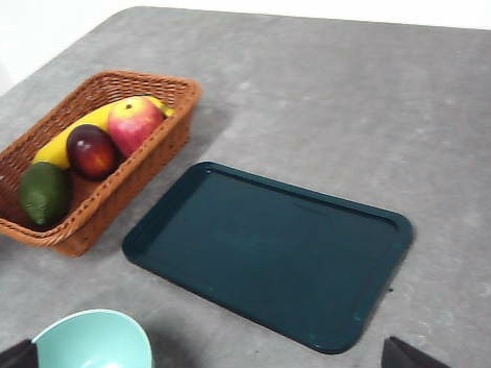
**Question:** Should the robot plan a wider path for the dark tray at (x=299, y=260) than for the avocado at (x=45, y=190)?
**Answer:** yes

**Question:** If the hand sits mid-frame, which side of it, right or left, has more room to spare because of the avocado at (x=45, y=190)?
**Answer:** right

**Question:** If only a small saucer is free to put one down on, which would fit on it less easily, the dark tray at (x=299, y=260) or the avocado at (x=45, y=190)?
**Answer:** the dark tray

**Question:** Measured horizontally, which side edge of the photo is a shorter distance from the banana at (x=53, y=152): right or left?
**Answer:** left

